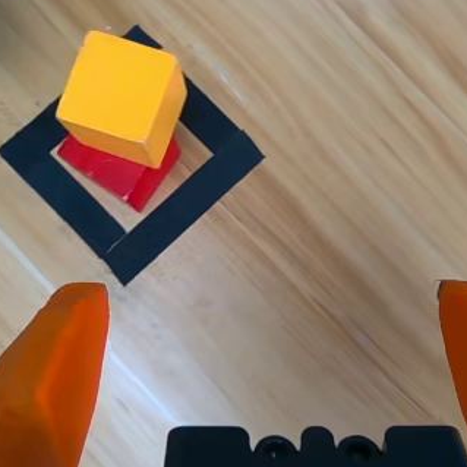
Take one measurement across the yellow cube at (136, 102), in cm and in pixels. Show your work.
Physical span ≈ 4.8 cm
Edge pixels: (68, 78), (177, 117)
Span in the image = sqrt((177 - 68)^2 + (117 - 78)^2) = 116 px
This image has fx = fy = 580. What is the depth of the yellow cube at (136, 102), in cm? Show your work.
Depth = focal length * physical span / span in the image = 580 * 4.8 / 116 = 24.0 cm
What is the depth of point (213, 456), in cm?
8.0
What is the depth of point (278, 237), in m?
0.307
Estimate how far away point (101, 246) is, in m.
0.306
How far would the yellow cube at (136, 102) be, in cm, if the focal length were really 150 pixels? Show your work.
Depth = focal length * physical span / span in the image = 150 * 4.8 / 116 = 6.2 cm
